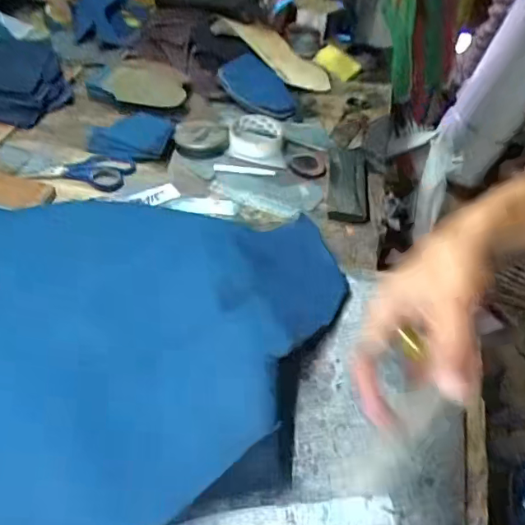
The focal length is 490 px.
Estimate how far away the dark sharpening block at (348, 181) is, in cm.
71.5
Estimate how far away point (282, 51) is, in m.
0.945
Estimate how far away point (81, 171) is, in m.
0.685
